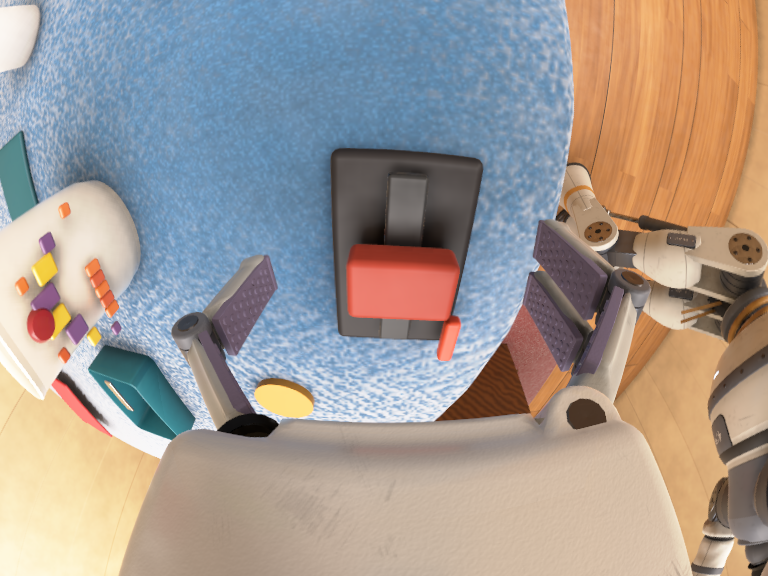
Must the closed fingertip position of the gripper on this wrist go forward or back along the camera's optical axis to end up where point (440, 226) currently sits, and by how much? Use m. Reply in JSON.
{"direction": "forward", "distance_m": 0.027}

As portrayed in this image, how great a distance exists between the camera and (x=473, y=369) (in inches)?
9.39

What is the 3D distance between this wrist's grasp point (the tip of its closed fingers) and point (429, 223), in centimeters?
4.0

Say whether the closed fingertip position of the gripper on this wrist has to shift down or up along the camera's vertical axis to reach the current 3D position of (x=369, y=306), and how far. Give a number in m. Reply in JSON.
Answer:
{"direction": "down", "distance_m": 0.019}

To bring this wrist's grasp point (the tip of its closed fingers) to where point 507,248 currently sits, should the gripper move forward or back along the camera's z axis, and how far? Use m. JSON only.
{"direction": "forward", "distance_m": 0.041}

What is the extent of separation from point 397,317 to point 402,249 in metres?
0.036

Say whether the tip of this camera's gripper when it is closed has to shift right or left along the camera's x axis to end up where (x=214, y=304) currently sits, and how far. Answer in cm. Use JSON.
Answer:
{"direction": "left", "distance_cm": 7.0}

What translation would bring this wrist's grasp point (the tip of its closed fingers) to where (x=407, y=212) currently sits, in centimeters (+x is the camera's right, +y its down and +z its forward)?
(0.4, -2.8, 1.5)

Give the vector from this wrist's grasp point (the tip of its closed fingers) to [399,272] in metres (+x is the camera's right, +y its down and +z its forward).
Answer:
(-0.001, 0.002, 0.010)

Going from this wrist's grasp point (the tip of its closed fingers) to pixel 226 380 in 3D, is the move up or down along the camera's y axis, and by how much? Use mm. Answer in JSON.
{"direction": "down", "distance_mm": 34}

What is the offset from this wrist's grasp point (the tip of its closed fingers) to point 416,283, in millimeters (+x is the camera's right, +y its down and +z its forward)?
(8, 7, 13)

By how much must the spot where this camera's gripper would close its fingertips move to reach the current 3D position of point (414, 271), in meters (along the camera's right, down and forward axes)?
(0.006, 0.002, 0.010)

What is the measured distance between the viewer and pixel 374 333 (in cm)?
20.6

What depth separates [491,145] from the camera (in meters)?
0.135

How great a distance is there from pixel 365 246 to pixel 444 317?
56 mm

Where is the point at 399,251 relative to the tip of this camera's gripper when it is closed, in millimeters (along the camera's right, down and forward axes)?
(0, -9, 18)

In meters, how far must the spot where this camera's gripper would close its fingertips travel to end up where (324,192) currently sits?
0.063

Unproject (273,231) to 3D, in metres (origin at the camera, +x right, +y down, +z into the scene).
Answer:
(-0.066, -0.034, 0.167)

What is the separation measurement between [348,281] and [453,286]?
0.171 feet

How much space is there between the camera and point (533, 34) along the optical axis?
3.78 inches
